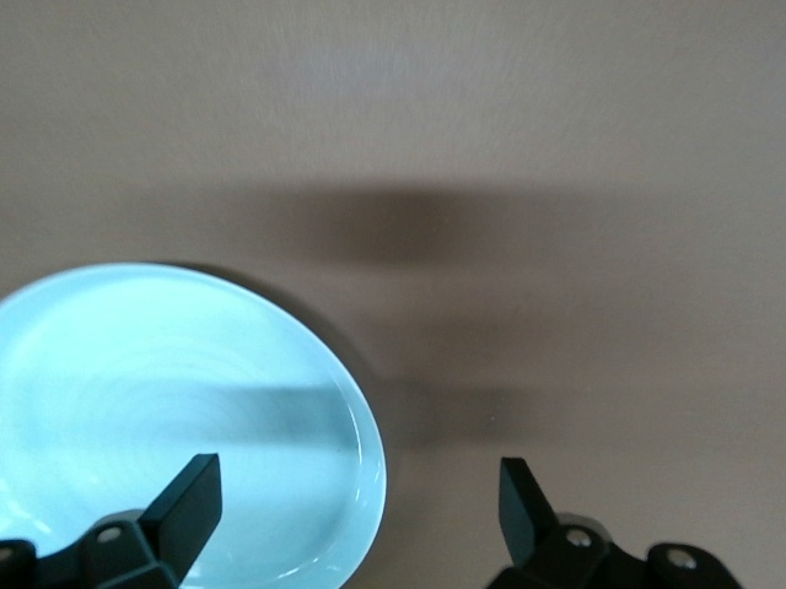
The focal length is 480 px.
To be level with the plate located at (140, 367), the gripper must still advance 4.3 centimetres.
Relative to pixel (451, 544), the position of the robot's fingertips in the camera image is higher.
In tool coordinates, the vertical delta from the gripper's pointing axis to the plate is 2.5 centimetres up.
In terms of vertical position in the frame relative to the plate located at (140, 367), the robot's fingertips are further down.
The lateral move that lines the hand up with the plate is 9.8 centimetres to the left.
